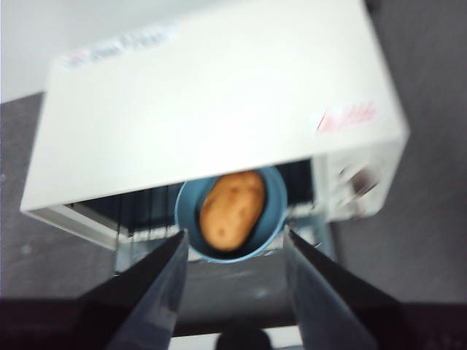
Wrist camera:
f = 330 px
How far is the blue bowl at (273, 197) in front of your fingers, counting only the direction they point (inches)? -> Approximately 8.3in.
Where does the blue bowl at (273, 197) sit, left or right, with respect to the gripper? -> Right.
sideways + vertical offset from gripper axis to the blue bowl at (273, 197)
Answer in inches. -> 1.5in to the right, then 3.2in down.
